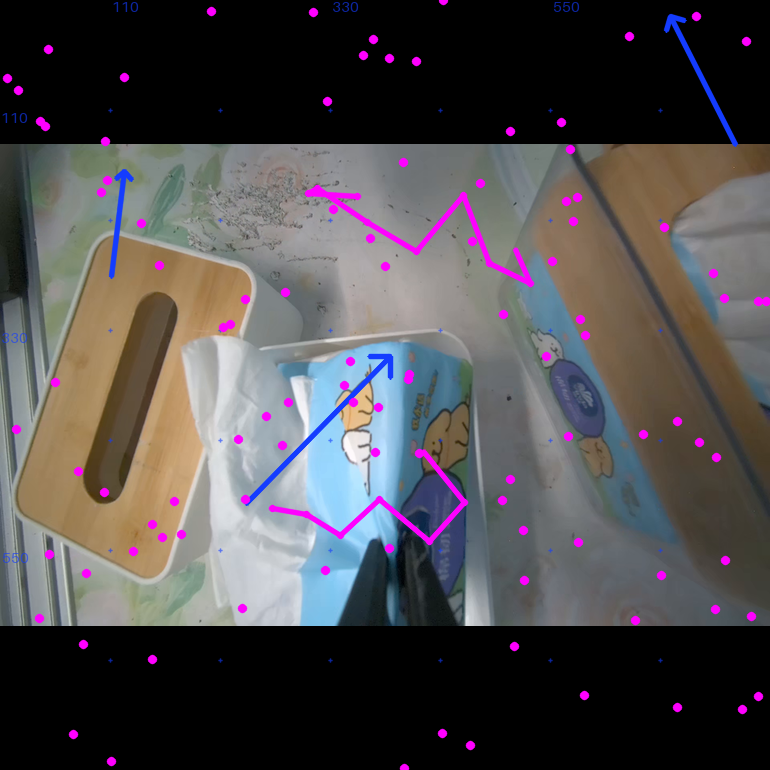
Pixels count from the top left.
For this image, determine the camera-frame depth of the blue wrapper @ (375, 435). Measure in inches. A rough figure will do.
4
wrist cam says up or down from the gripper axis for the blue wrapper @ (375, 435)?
up
